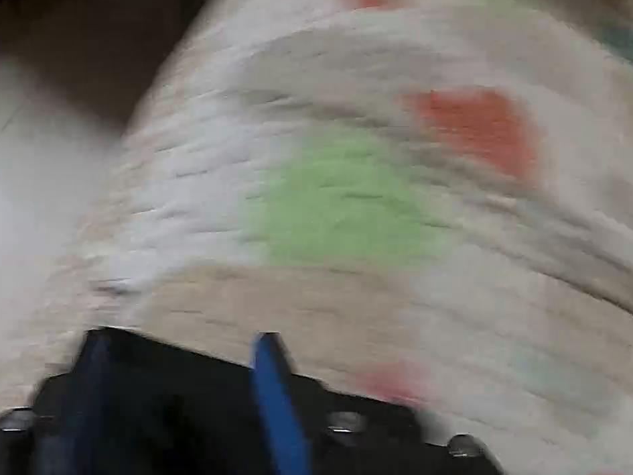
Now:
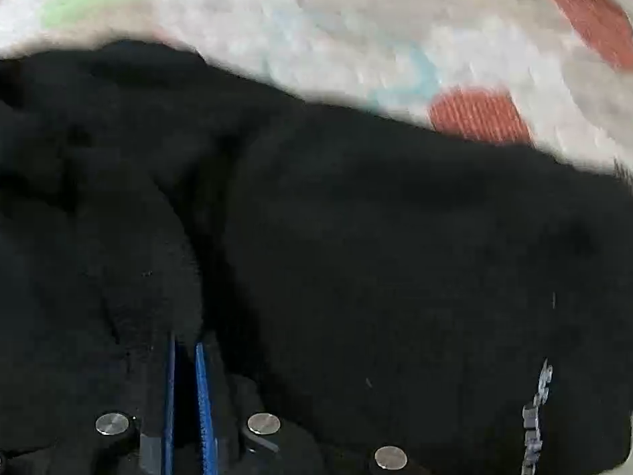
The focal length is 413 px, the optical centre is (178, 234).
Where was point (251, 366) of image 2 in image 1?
out of view
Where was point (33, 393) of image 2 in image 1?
out of view
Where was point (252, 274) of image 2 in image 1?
out of view
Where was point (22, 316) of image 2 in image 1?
out of view
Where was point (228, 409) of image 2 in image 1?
on the gripper
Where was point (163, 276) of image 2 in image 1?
out of view
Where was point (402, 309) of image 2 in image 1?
out of view
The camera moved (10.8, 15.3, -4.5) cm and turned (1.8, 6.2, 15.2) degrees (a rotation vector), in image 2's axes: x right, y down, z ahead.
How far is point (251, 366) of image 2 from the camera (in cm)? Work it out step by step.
In image 1: out of view, so can't triangulate
Depth ≈ 13.1 cm
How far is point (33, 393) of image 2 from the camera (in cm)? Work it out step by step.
In image 1: out of view, so can't triangulate
Depth ≈ 13.2 cm
